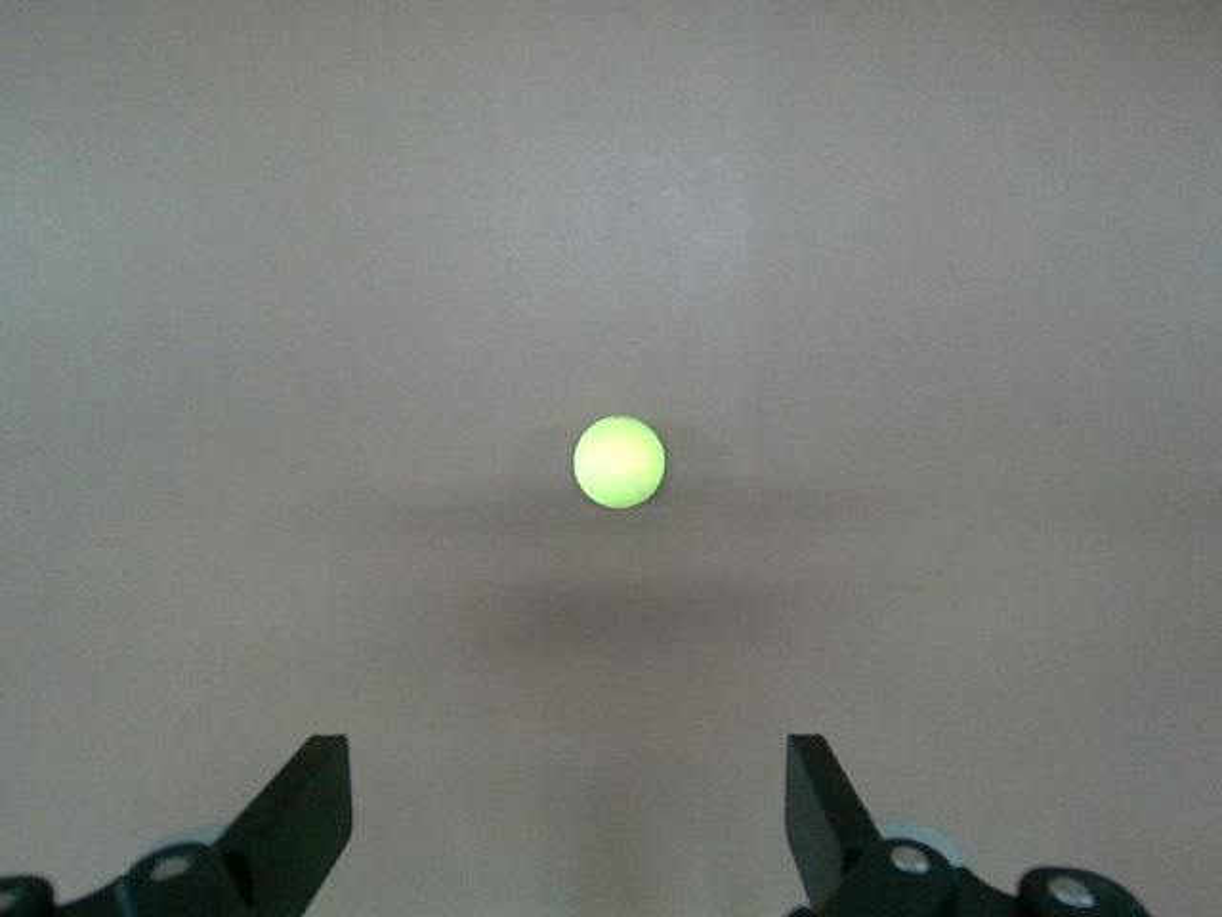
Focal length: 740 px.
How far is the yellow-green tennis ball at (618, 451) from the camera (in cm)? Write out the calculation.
Physical size ≈ 6.4 cm
Endpoints: (618, 417), (618, 507)
Size in the image = 507 - 417 = 90 px
Depth = focal length · physical size / size in the image = 740 · 6.4 / 90 = 52.6 cm
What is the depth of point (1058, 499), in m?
0.56
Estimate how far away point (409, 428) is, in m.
0.57
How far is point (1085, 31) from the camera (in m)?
0.51
